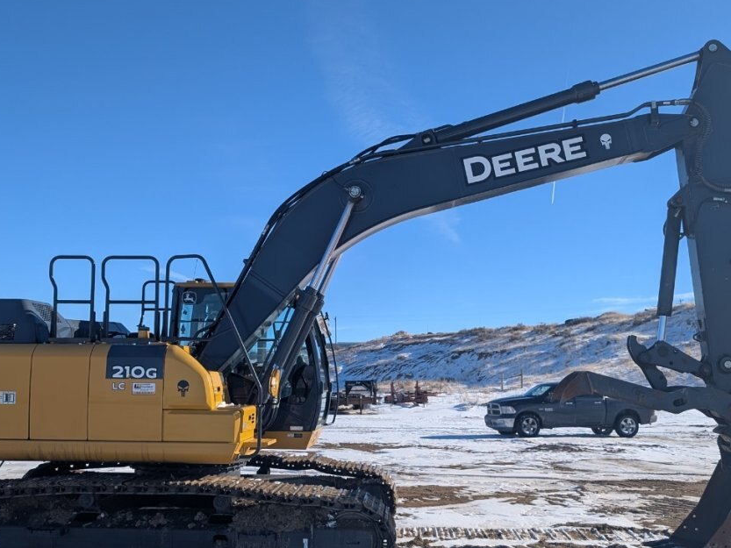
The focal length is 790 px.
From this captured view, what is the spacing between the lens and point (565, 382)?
47.6 feet

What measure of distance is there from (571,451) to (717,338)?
12.0m

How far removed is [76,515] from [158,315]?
6.52ft

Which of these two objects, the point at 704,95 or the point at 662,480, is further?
the point at 662,480

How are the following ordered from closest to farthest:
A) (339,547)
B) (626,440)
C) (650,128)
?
(339,547) < (650,128) < (626,440)

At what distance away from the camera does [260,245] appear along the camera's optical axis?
792 cm

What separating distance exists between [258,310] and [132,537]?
236 cm

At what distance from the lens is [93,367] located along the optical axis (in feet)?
22.4

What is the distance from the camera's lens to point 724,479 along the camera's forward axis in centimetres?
777

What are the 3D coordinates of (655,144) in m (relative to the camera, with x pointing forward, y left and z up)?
(8.20, -2.98, 1.33)

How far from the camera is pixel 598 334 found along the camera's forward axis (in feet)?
203

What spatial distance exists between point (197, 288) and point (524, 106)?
152 inches

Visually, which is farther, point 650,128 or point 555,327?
point 555,327

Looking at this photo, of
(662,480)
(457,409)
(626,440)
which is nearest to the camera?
(662,480)

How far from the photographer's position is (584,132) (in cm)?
818

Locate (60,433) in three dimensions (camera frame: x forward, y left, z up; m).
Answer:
(6.80, 2.66, -1.40)

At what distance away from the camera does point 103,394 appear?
22.3ft

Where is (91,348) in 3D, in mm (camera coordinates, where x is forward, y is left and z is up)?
(6957, 2431, -665)

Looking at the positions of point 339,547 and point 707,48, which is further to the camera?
point 707,48

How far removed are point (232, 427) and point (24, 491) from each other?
1943 millimetres

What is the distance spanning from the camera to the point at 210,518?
7016mm

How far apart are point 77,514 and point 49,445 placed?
2.38 ft

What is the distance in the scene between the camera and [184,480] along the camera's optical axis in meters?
6.84
